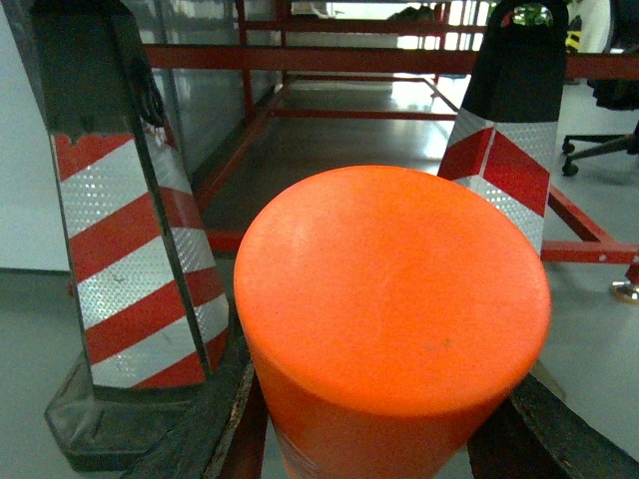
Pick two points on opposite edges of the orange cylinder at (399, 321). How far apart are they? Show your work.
Physical size: about 4.7 cm
Edges: (241, 321), (550, 321)
Size in pixels = 550 - 241 = 309 px
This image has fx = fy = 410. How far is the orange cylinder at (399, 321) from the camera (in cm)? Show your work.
Depth = focal length * physical size / size in pixels = 410 * 4.7 / 309 = 6.2 cm
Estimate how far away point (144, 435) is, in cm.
63.5
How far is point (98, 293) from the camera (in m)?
0.58
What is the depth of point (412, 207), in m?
0.07
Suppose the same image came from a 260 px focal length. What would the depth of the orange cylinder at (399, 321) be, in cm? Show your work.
Depth = focal length * physical size / size in pixels = 260 * 4.7 / 309 = 4.0 cm
